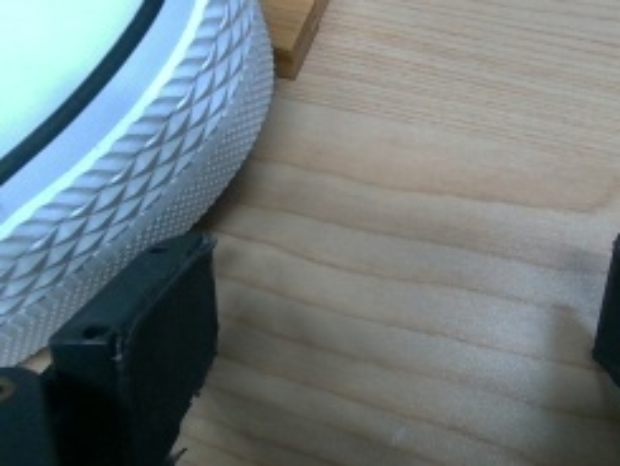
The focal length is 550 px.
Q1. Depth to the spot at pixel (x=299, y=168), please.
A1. 12.3 centimetres

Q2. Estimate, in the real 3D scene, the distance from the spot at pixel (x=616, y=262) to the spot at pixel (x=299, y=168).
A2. 6.7 centimetres

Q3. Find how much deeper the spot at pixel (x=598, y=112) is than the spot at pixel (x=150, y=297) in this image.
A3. 5.7 centimetres

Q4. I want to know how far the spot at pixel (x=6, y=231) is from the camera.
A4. 7.4 centimetres

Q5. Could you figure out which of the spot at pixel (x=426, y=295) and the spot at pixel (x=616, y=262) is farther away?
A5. the spot at pixel (x=426, y=295)

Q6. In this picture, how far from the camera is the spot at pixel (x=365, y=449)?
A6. 9.3 centimetres

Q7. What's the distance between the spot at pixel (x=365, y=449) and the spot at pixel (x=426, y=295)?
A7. 3.1 centimetres

